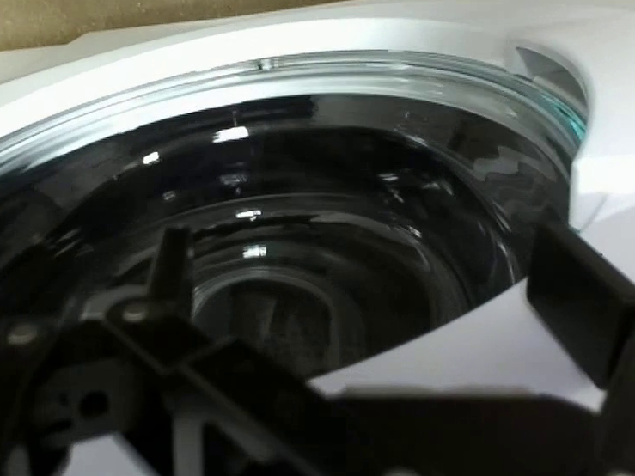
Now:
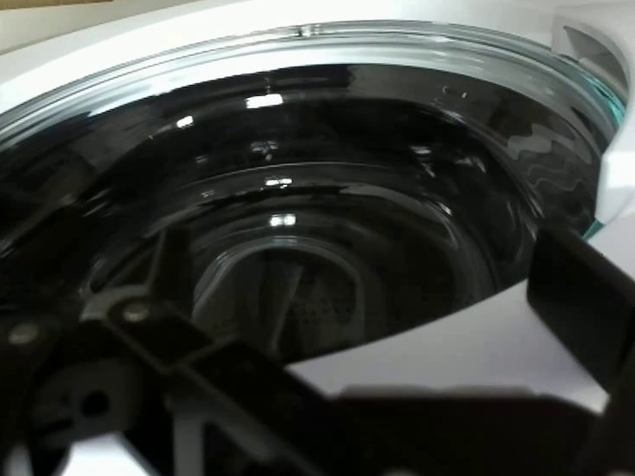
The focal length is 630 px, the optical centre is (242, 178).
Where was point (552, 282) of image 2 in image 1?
on the gripper
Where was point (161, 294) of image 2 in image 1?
on the gripper
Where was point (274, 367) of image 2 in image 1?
on the gripper
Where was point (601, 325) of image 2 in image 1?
on the gripper
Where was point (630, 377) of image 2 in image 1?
on the gripper
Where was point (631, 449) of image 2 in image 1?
on the gripper
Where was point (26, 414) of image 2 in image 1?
on the gripper
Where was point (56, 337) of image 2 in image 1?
on the gripper
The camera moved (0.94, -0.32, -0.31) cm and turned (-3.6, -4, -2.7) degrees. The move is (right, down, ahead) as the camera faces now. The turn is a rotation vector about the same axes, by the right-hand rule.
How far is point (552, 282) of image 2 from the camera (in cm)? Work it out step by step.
Same point in image 1: it moves with the camera, so can't triangulate
Estimated depth ≈ 15.1 cm
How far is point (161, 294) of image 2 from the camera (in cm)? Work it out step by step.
Same point in image 1: it moves with the camera, so can't triangulate
Estimated depth ≈ 12.7 cm
